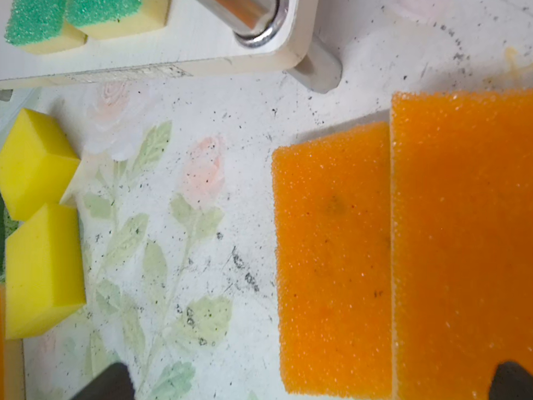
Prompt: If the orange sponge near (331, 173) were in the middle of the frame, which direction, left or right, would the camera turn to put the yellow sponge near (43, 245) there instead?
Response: left

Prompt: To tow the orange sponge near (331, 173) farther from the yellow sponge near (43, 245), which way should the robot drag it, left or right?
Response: right

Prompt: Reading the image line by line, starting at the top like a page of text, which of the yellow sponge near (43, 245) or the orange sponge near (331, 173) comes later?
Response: the yellow sponge

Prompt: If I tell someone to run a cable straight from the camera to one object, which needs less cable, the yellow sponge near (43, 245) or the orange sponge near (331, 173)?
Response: the orange sponge

